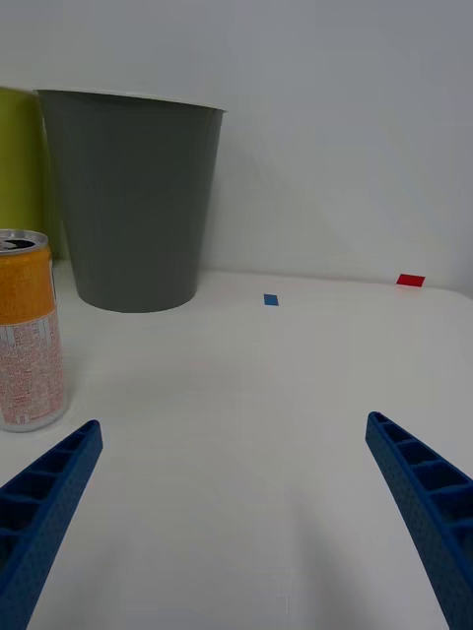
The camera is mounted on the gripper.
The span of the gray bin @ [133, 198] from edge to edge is 163 mm.
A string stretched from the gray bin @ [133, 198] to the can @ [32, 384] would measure 220 mm.
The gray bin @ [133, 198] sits 395 mm from the camera.
